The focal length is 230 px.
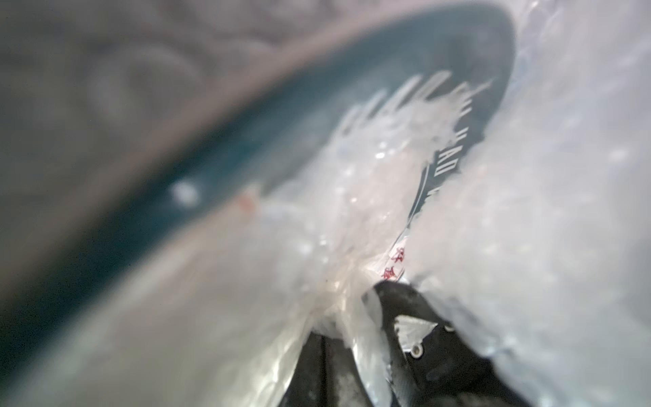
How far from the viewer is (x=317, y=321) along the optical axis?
0.09 m

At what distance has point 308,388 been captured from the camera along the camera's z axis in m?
0.06

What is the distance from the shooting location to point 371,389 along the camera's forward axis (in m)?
0.12

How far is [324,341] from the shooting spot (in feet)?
0.25
